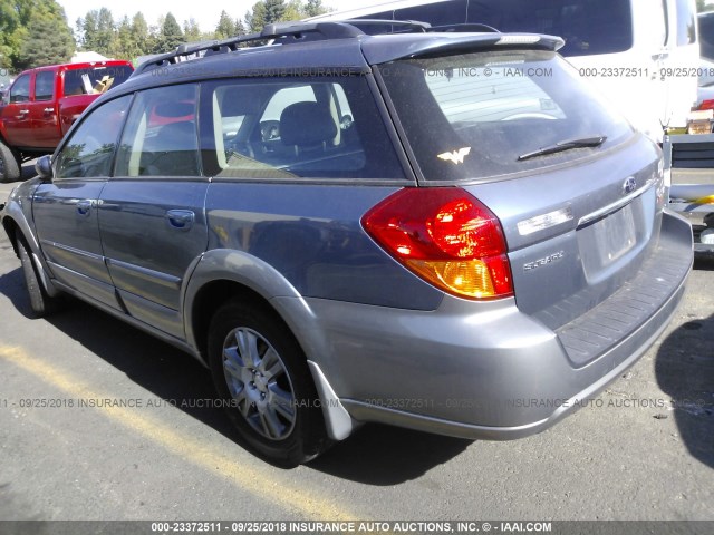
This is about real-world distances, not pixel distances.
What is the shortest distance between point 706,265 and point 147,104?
4.19 metres

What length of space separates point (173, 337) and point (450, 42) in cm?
201

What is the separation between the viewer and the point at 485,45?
2.61m

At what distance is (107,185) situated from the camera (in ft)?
12.0

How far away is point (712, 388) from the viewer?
321 cm

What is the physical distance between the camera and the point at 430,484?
2715 millimetres

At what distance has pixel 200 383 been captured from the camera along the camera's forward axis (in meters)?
3.79

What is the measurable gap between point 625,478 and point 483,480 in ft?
1.86

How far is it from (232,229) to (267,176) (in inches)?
10.4

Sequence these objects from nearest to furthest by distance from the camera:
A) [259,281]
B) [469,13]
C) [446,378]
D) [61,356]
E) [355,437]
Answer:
[446,378], [259,281], [355,437], [61,356], [469,13]

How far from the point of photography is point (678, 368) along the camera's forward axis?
3441 millimetres

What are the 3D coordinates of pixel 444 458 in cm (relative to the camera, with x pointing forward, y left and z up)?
(288, -39, -85)

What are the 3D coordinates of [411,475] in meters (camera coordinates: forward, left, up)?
(2.79, -0.23, -0.90)

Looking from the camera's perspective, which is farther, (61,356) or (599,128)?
(61,356)

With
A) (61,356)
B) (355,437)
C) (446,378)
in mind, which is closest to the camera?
(446,378)

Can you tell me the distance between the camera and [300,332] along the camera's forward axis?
8.05 ft

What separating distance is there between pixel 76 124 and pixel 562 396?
11.7 feet

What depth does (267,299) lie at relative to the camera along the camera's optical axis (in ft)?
8.36

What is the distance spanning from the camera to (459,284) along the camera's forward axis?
2137mm

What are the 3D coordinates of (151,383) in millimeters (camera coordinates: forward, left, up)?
(3820, 1219, -691)

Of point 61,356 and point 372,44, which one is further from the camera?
point 61,356

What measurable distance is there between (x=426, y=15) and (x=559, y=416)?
24.0 feet

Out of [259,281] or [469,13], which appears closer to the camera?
[259,281]
